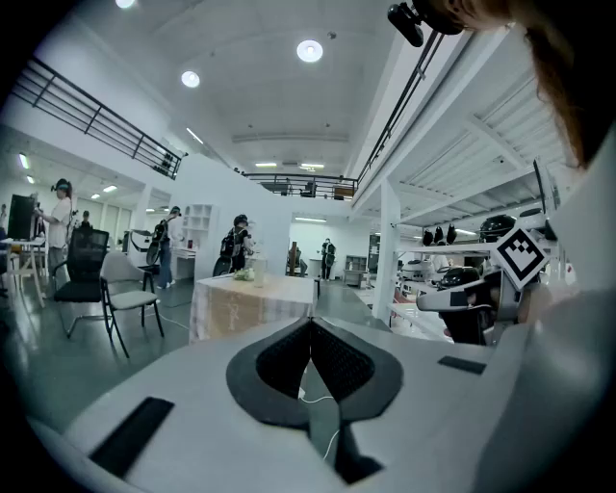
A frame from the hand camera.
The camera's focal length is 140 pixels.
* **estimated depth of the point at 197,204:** 3.07 m
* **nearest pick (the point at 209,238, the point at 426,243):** the point at 426,243
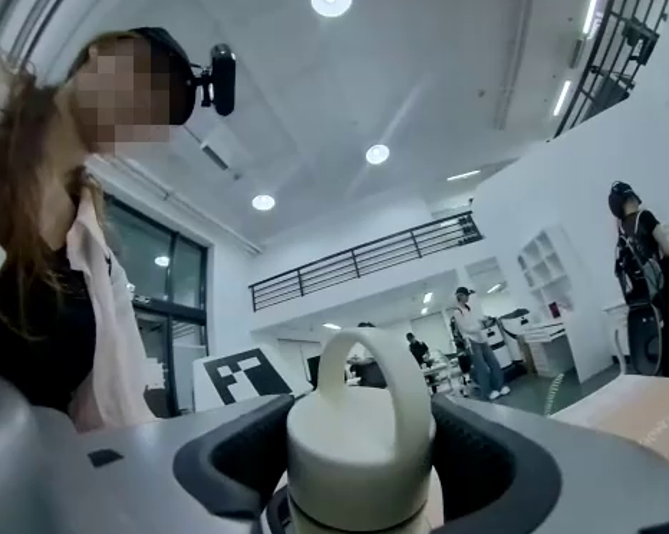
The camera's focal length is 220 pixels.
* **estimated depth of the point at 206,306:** 5.03 m
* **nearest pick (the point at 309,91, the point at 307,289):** the point at 309,91
